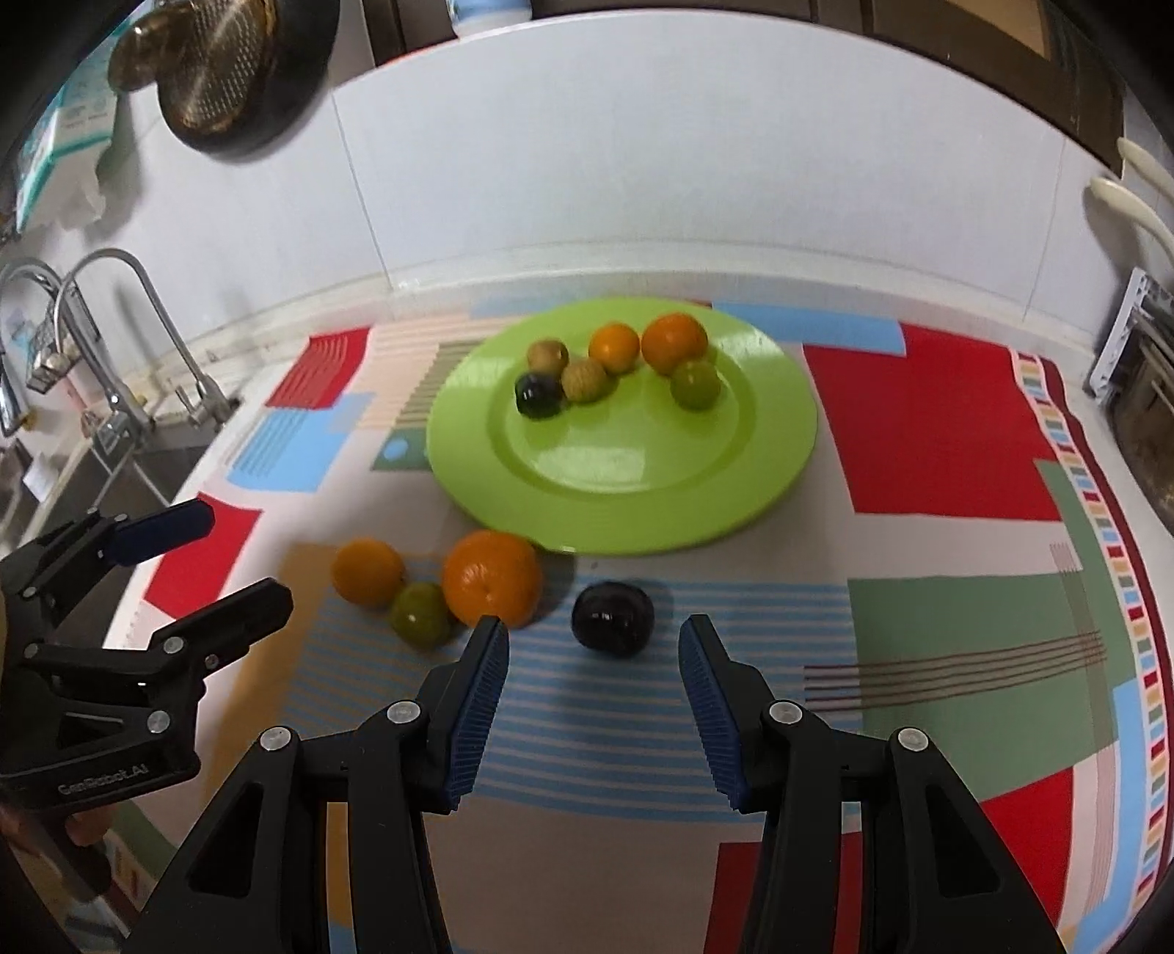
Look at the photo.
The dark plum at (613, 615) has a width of 3.1 centimeters.
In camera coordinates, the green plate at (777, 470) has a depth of 20.1 centimeters.
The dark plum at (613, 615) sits 16.0 centimeters from the camera.
